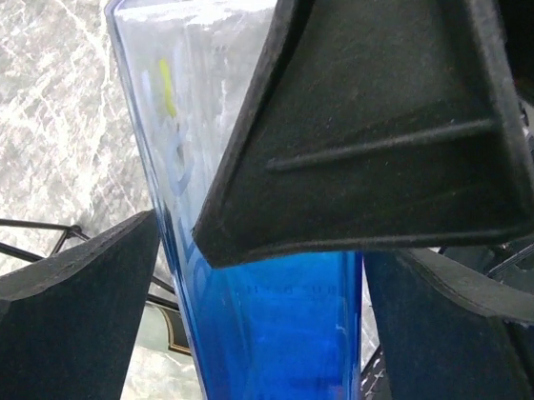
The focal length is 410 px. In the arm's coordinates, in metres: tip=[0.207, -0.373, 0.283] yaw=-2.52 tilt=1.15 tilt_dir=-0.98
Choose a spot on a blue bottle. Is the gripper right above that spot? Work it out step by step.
Blue bottle: at (270, 310)
Where the gripper would land: (259, 222)
Gap right in the picture ≈ 0.004 m
Gap up in the picture ≈ -0.029 m
Picture right, in the arm's axes = (cos(yaw), sin(yaw)) = (cos(-2.52), sin(-2.52)) = (-0.813, -0.582)
Picture up, in the arm's axes = (-sin(yaw), cos(yaw)) = (0.582, -0.813)
Move = gap right · picture right + gap up · picture up = 0.004 · (-0.813, -0.582) + (-0.029) · (0.582, -0.813) = (-0.020, 0.021) m
Goal = tip + move = (0.207, -0.373) + (-0.020, 0.021) = (0.187, -0.352) m
Length of the move = √((-0.020)² + 0.021²) = 0.029 m
Lined up (within 0.02 m)? 0.029 ≥ 0.02, so no
